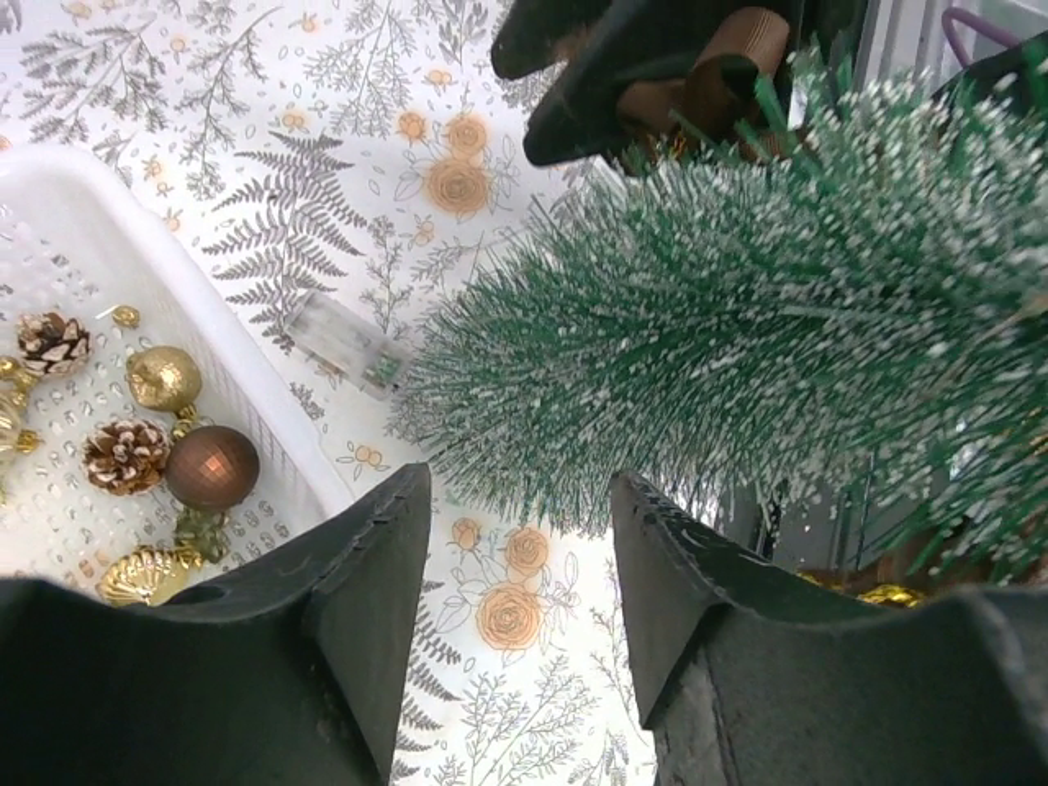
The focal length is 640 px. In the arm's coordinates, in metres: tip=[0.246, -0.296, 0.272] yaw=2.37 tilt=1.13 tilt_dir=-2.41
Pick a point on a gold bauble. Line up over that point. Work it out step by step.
Gold bauble: at (166, 383)
Where the gripper would land: (463, 535)
Offset right in the image ≈ -0.169 m
Offset up in the image ≈ 0.077 m
Image right, in the arm's axes = (cos(yaw), sin(yaw)) = (cos(2.37), sin(2.37)) = (-0.717, 0.697)
Image up, in the arm's axes = (-sin(yaw), cos(yaw)) = (-0.697, -0.717)
Move = offset right * image right + offset up * image up = -0.169 * (-0.717, 0.697) + 0.077 * (-0.697, -0.717) = (0.068, -0.173) m
New position = tip + move = (0.246, -0.296) + (0.068, -0.173) = (0.314, -0.469) m
Distance to move = sqrt(0.068^2 + (-0.173)^2) = 0.186 m
Lined up before the move (within 0.02 m)? 0.186 >= 0.02, so no
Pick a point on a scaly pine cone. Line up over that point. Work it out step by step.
Scaly pine cone: at (125, 454)
Where the gripper would land: (463, 535)
Offset right in the image ≈ -0.184 m
Offset up in the image ≈ 0.036 m
Image right, in the arm's axes = (cos(yaw), sin(yaw)) = (cos(2.37), sin(2.37)) = (-0.717, 0.697)
Image up, in the arm's axes = (-sin(yaw), cos(yaw)) = (-0.697, -0.717)
Move = offset right * image right + offset up * image up = -0.184 * (-0.717, 0.697) + 0.036 * (-0.697, -0.717) = (0.107, -0.154) m
New position = tip + move = (0.246, -0.296) + (0.107, -0.154) = (0.353, -0.450) m
Distance to move = sqrt(0.107^2 + (-0.154)^2) = 0.188 m
Lined up before the move (within 0.02 m)? 0.188 >= 0.02, so no
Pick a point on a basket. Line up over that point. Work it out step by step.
Basket: at (85, 252)
Where the gripper would land: (463, 535)
Offset right in the image ≈ -0.216 m
Offset up in the image ≈ 0.144 m
Image right, in the arm's axes = (cos(yaw), sin(yaw)) = (cos(2.37), sin(2.37)) = (-0.717, 0.697)
Image up, in the arm's axes = (-sin(yaw), cos(yaw)) = (-0.697, -0.717)
Move = offset right * image right + offset up * image up = -0.216 * (-0.717, 0.697) + 0.144 * (-0.697, -0.717) = (0.055, -0.254) m
New position = tip + move = (0.246, -0.296) + (0.055, -0.254) = (0.301, -0.550) m
Distance to move = sqrt(0.055^2 + (-0.254)^2) = 0.260 m
Lined up before the move (within 0.02 m)? 0.260 >= 0.02, so no
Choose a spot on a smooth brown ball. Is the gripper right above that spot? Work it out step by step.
Smooth brown ball: at (213, 465)
Where the gripper would land: (463, 535)
Offset right in the image ≈ -0.136 m
Offset up in the image ≈ 0.031 m
Image right, in the arm's axes = (cos(yaw), sin(yaw)) = (cos(2.37), sin(2.37)) = (-0.717, 0.697)
Image up, in the arm's axes = (-sin(yaw), cos(yaw)) = (-0.697, -0.717)
Move = offset right * image right + offset up * image up = -0.136 * (-0.717, 0.697) + 0.031 * (-0.697, -0.717) = (0.076, -0.117) m
New position = tip + move = (0.246, -0.296) + (0.076, -0.117) = (0.322, -0.413) m
Distance to move = sqrt(0.076^2 + (-0.117)^2) = 0.140 m
Lined up (within 0.02 m)? 0.140 >= 0.02, so no
